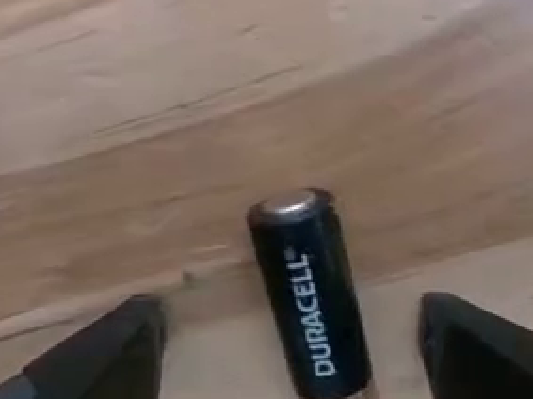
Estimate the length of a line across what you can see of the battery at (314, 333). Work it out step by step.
Real span ≈ 1.3 cm
Endpoints: (281, 341), (360, 323)
Span in the image = √((360 − 281)² + (341 − 323)²) = 81 px
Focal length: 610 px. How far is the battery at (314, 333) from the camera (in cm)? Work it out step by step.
Distance from the camera = focal length × real span / span in the image = 610 × 1.3 / 81 = 9.8 cm
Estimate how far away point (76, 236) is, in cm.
10.3
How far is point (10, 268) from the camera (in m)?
0.105
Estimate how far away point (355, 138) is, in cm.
9.7
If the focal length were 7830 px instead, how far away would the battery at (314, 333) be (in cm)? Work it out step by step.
Distance from the camera = focal length × real span / span in the image = 7830 × 1.3 / 81 = 125.7 cm
